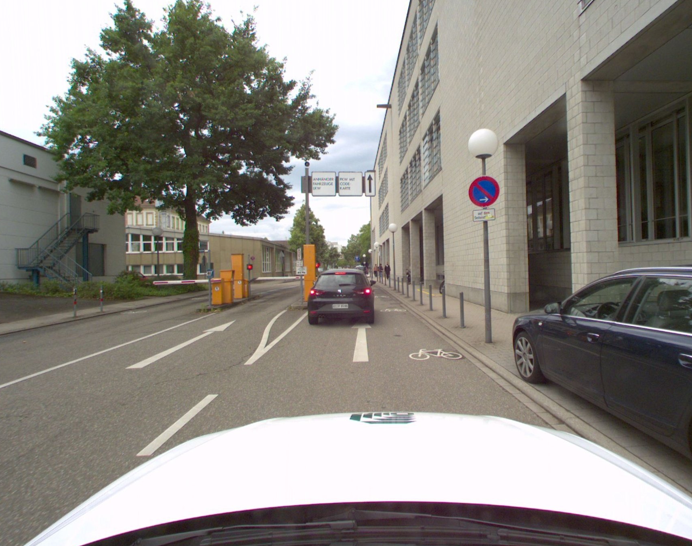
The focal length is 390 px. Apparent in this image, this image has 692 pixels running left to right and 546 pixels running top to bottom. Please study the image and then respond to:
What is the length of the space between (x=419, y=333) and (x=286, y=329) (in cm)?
320

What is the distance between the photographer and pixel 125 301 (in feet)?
64.4

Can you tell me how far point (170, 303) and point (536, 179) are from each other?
1710 centimetres

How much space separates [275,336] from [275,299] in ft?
32.9

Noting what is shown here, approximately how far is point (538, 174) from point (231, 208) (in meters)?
24.1

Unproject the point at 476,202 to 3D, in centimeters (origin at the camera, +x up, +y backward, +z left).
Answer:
(132, -717, -249)

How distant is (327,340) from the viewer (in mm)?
8094

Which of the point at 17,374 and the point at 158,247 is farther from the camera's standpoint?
the point at 158,247

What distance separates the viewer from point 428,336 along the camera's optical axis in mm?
8230

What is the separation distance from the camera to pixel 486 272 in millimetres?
12360

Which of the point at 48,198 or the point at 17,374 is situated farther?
the point at 48,198

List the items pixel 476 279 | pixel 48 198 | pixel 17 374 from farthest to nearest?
pixel 48 198, pixel 476 279, pixel 17 374

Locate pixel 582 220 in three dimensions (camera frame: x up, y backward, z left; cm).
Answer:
(98, -703, -448)

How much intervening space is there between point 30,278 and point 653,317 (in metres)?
28.1

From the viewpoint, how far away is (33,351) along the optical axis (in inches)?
327

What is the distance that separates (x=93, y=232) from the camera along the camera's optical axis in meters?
28.5

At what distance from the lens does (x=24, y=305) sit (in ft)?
53.1

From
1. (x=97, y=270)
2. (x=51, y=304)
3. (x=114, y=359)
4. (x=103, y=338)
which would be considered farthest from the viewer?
(x=97, y=270)

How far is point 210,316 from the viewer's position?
42.2 ft

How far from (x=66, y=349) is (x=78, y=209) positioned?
2268 cm

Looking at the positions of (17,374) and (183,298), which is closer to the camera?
(17,374)

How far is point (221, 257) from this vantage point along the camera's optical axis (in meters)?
44.7

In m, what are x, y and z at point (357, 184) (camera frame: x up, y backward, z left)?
(3.80, -16.85, -0.58)
